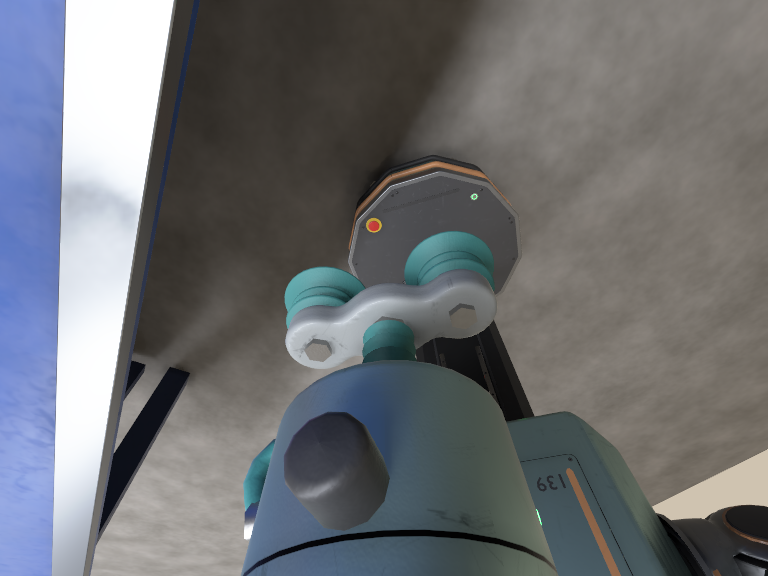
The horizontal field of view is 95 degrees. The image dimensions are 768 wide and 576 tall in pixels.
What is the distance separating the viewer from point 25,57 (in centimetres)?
28.6

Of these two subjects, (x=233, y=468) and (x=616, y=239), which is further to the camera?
(x=233, y=468)

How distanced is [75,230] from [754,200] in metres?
1.964

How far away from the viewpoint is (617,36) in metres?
1.023

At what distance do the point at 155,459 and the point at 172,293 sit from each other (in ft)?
4.600

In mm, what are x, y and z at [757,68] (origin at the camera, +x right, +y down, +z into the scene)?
(1138, -669, 1074)

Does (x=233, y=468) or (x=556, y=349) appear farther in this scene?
(x=233, y=468)

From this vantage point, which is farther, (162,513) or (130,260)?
(162,513)

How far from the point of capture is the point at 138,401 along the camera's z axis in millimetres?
1917

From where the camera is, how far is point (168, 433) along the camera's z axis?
6.846 ft

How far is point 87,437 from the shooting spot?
548 mm

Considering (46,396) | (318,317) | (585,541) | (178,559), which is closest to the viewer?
(318,317)

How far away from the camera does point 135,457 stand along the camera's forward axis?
1416 millimetres

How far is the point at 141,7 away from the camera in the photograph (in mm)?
253

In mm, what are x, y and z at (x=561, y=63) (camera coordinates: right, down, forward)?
(533, -674, 1059)

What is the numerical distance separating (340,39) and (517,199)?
0.783 m

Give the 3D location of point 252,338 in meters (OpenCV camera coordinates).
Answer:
(-0.623, 0.239, 1.668)

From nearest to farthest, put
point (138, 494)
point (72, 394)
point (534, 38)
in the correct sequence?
1. point (72, 394)
2. point (534, 38)
3. point (138, 494)

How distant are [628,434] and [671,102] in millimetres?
1911

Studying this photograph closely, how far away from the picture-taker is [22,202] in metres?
0.354

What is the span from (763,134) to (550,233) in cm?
71.8

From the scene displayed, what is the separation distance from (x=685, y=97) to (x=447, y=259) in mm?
1490

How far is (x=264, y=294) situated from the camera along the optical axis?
5.002 feet
